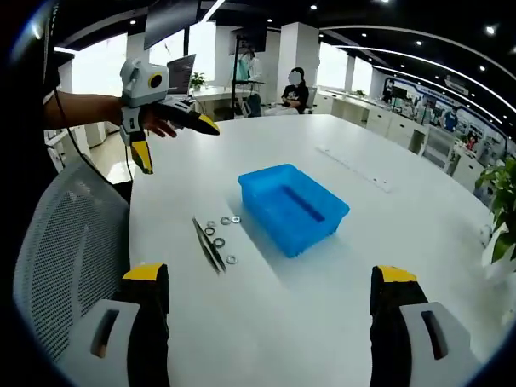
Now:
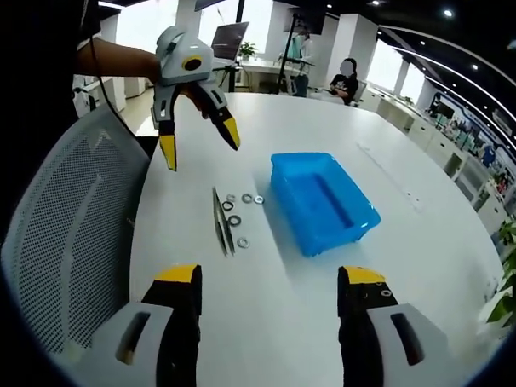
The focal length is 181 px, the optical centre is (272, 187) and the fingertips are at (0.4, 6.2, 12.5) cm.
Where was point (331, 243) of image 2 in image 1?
[310, 240]
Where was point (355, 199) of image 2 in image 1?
[323, 198]
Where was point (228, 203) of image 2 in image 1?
[209, 228]
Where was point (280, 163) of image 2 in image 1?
[247, 182]
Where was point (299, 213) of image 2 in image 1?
[274, 221]
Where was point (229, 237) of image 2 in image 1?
[218, 257]
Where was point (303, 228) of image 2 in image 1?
[281, 233]
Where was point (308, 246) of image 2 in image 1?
[289, 248]
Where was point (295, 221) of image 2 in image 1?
[271, 229]
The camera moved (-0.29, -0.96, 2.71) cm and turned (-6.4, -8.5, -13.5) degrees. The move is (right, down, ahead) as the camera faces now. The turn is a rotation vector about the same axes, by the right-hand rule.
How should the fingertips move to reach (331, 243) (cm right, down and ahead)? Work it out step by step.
Match in image 1: (310, 240)
Lens distortion: too large to triangulate
Estimated depth ~ 20.5 cm
Right of the camera ~ 7.3 cm
Down from the camera ~ 6.9 cm
From the fingertips = (right, down, depth) - fingertips = (7.3, 6.9, 20.5) - (0.4, 6.2, 12.5) = (6.9, 0.7, 8.0) cm
Between the fingers? no
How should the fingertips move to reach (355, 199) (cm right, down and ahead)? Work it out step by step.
Match in image 1: (323, 198)
Lens distortion: small
With the camera's turn undone = (323, 198) rotated by (6.4, 8.5, 13.5) degrees = (351, 193)
Shift in y = 193 - 199 = -6 px, too small to triangulate
Estimated depth ~ 26.9 cm
Right of the camera ~ 13.4 cm
Down from the camera ~ 2.1 cm
From the fingertips = (right, down, depth) - fingertips = (13.4, 2.1, 26.9) - (0.4, 6.2, 12.5) = (13.0, -4.1, 14.4) cm
Between the fingers? no
